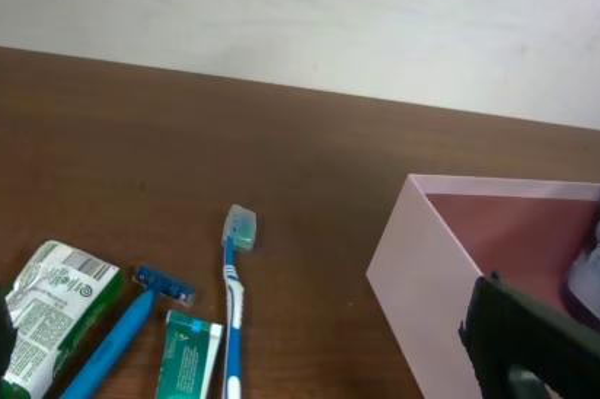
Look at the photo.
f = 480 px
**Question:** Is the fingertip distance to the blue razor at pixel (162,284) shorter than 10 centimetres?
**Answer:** No

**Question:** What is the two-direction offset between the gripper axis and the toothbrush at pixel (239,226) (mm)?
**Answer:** 3 millimetres to the left, 144 millimetres down

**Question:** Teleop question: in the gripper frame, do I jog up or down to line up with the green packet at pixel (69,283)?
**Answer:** Down

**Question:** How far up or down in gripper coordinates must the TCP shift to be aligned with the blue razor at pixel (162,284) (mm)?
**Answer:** 143 millimetres down

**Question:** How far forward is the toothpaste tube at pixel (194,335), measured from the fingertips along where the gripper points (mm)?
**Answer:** About 123 millimetres

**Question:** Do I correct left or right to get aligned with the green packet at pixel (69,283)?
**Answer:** Left

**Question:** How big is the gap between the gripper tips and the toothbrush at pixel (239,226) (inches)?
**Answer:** About 10.3 inches

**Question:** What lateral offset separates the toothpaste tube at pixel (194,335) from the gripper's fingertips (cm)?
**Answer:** 2.8 centimetres to the left

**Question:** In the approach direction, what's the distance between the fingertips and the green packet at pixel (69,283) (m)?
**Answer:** About 0.129 metres

